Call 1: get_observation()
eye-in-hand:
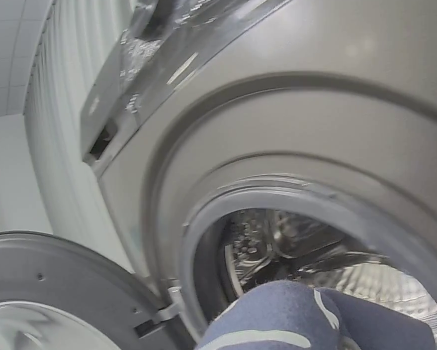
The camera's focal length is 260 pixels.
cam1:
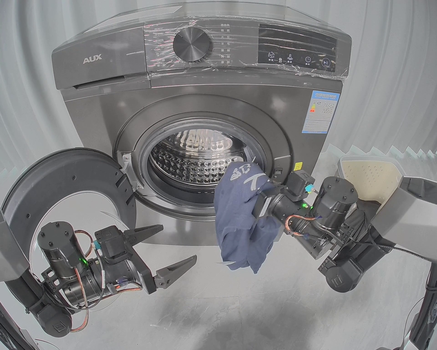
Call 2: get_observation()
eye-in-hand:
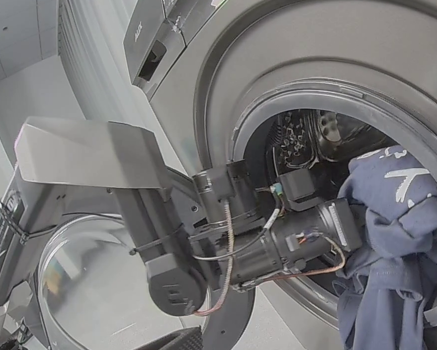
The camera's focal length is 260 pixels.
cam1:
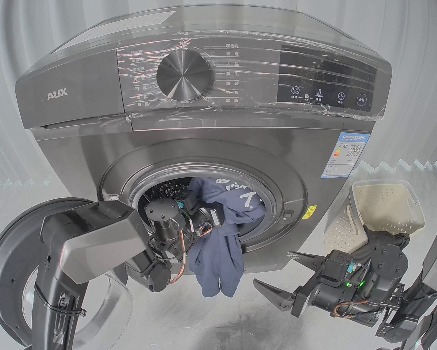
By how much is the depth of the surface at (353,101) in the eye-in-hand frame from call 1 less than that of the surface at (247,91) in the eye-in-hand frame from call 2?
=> 13.7 centimeters
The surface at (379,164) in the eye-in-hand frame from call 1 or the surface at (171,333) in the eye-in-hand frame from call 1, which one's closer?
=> the surface at (379,164) in the eye-in-hand frame from call 1
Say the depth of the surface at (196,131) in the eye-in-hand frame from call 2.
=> approximately 37.4 centimeters
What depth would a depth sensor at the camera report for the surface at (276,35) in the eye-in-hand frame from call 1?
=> approximately 14.5 centimeters
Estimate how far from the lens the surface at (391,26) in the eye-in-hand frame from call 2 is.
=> approximately 11.8 centimeters
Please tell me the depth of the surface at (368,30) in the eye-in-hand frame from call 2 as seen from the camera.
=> approximately 13.2 centimeters
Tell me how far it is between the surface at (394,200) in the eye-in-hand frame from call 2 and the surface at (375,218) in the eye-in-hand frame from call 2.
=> approximately 2.7 centimeters
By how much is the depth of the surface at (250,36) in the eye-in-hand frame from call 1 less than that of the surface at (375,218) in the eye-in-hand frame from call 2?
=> 3.5 centimeters
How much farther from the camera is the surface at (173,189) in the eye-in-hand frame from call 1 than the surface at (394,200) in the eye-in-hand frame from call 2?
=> 10.7 centimeters
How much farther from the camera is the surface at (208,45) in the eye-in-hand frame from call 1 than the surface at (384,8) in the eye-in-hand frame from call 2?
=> 7.0 centimeters
